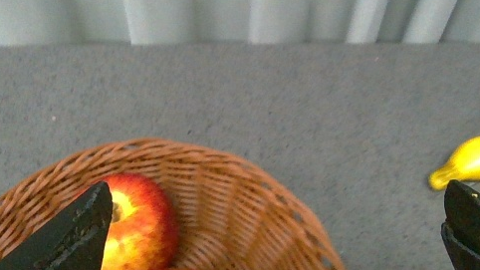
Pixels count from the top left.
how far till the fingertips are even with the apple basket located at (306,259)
75 mm
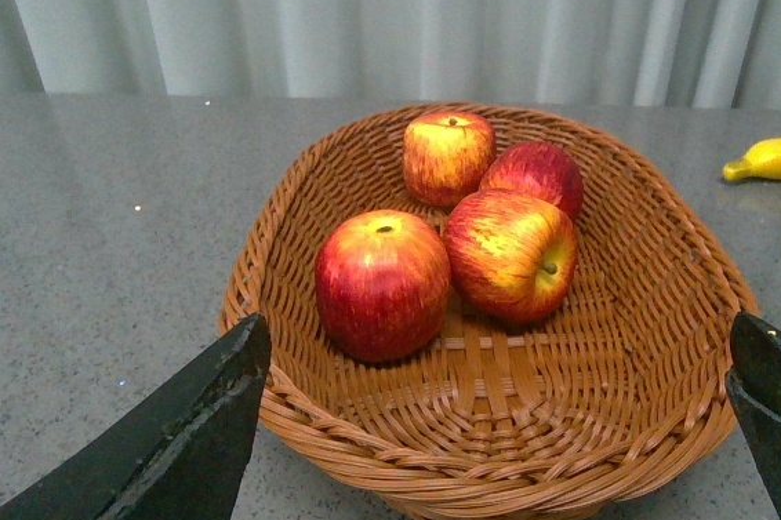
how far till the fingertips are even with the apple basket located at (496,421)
89 mm
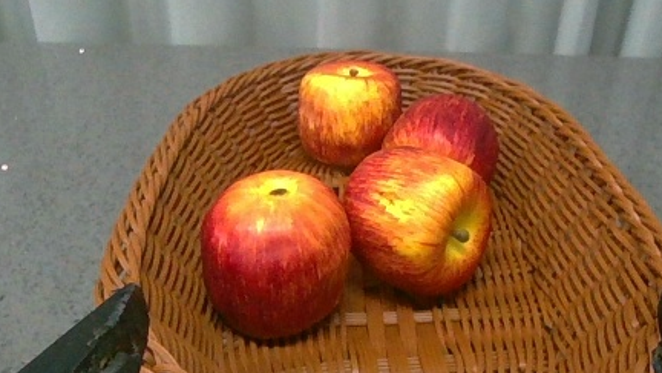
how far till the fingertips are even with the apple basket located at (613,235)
143 mm
